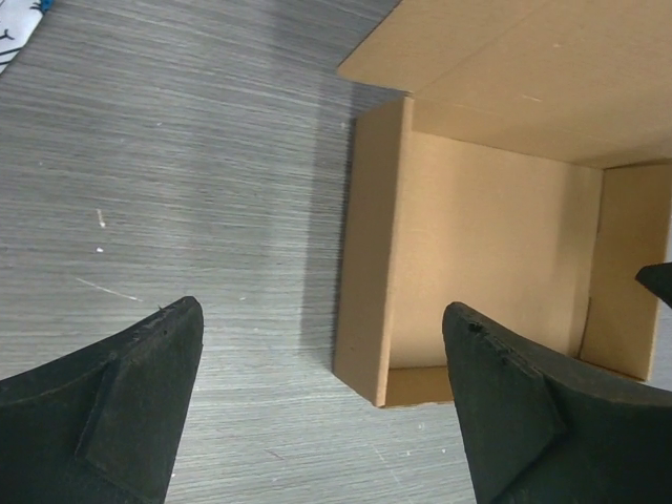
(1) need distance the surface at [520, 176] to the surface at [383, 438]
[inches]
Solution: approximately 9.3 in
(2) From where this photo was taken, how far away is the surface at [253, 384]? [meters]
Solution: approximately 0.296 m
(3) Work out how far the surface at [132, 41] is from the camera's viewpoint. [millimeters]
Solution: approximately 251 mm
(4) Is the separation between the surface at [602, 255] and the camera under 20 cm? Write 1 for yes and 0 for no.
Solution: 0
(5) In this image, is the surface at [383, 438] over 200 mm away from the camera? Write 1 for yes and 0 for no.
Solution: 1
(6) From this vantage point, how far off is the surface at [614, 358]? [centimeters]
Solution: approximately 40.0 cm
